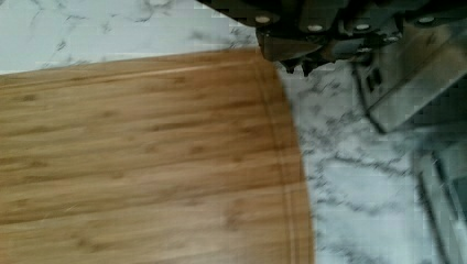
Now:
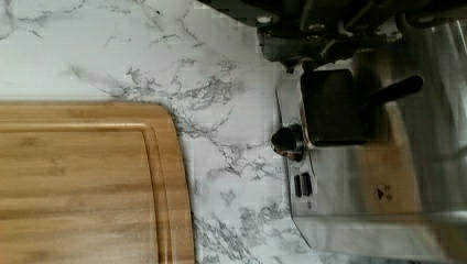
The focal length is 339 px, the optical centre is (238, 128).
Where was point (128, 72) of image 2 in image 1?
[231, 32]
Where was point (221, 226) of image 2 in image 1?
[313, 130]
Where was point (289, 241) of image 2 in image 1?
[366, 137]
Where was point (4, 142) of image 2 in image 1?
[164, 81]
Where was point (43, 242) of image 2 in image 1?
[199, 140]
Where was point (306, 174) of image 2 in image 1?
[376, 70]
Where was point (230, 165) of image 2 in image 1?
[314, 86]
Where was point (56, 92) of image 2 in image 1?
[187, 51]
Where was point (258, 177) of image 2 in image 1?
[335, 94]
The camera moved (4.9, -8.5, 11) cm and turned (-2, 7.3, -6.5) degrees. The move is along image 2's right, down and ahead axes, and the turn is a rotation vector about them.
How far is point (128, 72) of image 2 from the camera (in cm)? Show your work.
Match in image 1: (231, 32)
Lens distortion: small
Corrected for the turn = (231, 32) rotated by (2, -7.3, 6.5) degrees = (199, 16)
Shift in x = 199 - 128 = 71 px
Pixels from centre = 199 - 238 = -39 px
Depth = (focal length * move right - pixels from centre * move ahead) / shift = (339 * 4.9 - (-39) * 11) / 71 = (1661.1 - (-429)) / 71 = 2090.1 / 71 = 29.4 cm
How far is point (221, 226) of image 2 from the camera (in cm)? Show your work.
Match in image 1: (313, 130)
Lens distortion: small
Corrected for the turn = (313, 130) rotated by (2, -7.3, 6.5) degrees = (269, 124)
Shift in y = 124 - 226 = -102 px
Pixels from centre = 124 - 128 = -4 px
Depth = (focal length * move down - pixels from centre * move ahead) / shift = (339 * (-8.5) - (-4) * 11) / (-102) = (-2881.5 - (-44)) / (-102) = -2837.5 / (-102) = 27.8 cm
